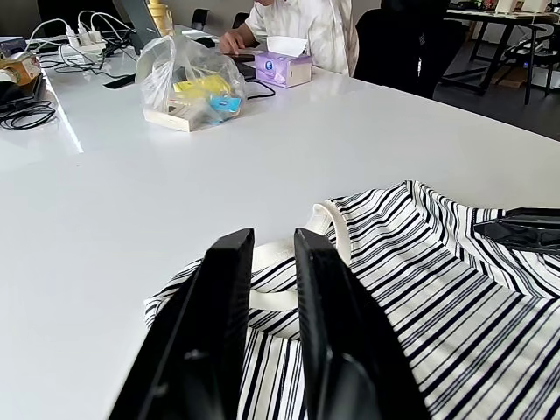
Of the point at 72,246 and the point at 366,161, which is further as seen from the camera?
the point at 366,161

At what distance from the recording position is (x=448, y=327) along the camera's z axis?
205 millimetres

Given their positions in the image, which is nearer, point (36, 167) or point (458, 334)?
point (458, 334)

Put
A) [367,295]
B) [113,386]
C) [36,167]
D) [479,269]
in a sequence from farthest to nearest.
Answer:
[36,167] → [479,269] → [113,386] → [367,295]

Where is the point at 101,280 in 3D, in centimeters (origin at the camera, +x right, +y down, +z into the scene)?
(-16.2, 5.0, 23.9)

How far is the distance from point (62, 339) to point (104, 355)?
1.56 inches

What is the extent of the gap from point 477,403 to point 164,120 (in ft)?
1.765

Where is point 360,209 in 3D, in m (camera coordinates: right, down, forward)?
(0.092, -0.018, 0.310)

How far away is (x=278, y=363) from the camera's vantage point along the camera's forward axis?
0.599ft

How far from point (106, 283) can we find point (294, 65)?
2.150 ft

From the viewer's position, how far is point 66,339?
19.8cm

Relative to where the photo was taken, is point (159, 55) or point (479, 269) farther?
point (159, 55)

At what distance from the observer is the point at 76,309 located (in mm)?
217

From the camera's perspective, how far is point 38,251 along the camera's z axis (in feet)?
0.866

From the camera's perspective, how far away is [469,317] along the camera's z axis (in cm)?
21.2

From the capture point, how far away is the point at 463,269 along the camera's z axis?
0.813 ft

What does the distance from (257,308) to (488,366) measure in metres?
0.169

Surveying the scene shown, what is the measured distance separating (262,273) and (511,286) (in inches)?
8.58

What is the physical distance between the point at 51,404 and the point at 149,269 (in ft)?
0.368

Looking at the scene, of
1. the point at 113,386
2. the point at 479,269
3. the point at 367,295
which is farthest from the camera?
the point at 479,269

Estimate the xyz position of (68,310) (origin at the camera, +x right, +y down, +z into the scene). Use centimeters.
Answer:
(-17.5, 7.0, 21.6)

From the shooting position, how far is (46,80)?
73.0 cm

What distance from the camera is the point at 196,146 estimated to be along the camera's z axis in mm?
437
